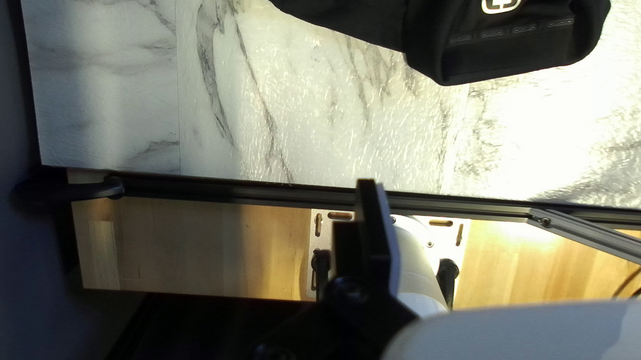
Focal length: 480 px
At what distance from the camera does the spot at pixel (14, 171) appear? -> It's roughly 20.6 inches from the lens.
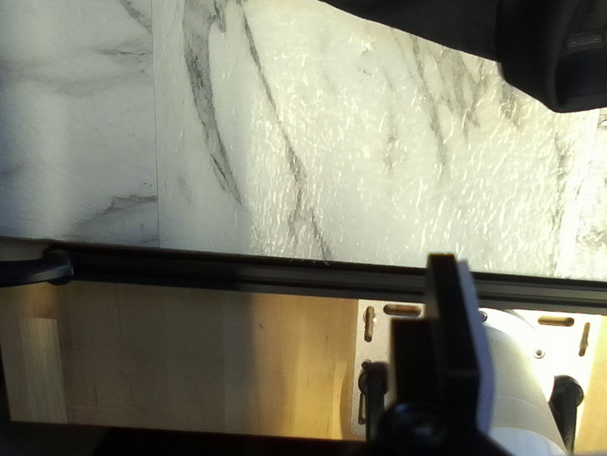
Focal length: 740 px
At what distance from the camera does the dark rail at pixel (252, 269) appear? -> It's roughly 21.7 inches from the lens.
